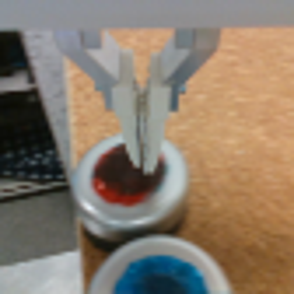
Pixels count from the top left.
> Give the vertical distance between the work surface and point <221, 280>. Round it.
It's 3 centimetres up.
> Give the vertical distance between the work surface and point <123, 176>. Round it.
Its height is 4 centimetres.
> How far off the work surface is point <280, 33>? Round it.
Its height is 0 centimetres.
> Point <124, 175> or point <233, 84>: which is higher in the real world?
It's point <124, 175>.
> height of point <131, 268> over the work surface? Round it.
Its height is 4 centimetres.
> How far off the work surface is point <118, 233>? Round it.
It's 3 centimetres up.
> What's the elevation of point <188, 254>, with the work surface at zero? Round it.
Its height is 3 centimetres.
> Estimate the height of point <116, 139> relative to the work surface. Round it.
It's 4 centimetres up.
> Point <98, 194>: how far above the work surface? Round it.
It's 4 centimetres up.
